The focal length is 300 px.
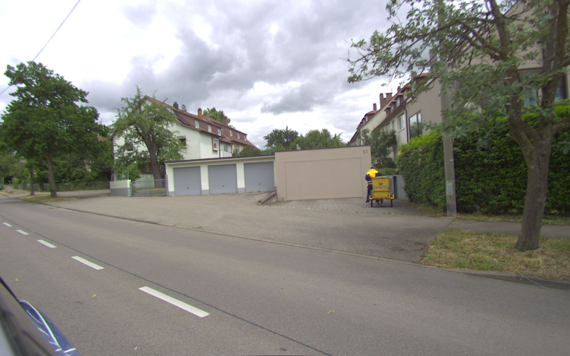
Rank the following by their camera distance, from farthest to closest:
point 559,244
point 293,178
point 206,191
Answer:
point 206,191 > point 293,178 > point 559,244

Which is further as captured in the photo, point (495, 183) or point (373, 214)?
point (373, 214)

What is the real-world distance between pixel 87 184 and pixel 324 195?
38010 mm

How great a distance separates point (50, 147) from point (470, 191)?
82.7ft

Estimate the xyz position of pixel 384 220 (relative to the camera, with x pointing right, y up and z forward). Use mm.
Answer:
(3131, -1284, 8958)

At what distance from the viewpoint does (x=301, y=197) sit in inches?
745

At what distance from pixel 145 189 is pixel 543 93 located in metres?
31.2

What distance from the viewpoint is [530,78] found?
425cm

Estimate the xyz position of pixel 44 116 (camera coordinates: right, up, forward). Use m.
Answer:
(-16.97, 4.25, 21.29)

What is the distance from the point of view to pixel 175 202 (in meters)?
18.4

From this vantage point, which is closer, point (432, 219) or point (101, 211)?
point (432, 219)

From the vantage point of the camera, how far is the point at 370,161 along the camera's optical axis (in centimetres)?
1831

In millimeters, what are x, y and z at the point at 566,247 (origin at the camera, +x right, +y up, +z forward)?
(4715, -1136, 4891)

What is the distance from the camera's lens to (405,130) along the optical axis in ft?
83.0

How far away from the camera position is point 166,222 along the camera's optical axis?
10878 mm

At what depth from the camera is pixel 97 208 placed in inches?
690

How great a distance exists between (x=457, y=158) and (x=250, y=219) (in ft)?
22.5

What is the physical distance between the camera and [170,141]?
30.9 metres

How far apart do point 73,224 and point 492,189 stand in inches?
573

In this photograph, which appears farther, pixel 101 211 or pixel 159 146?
pixel 159 146

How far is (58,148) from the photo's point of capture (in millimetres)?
21767

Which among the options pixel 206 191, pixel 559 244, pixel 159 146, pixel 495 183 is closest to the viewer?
pixel 559 244

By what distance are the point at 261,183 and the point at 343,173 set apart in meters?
6.08
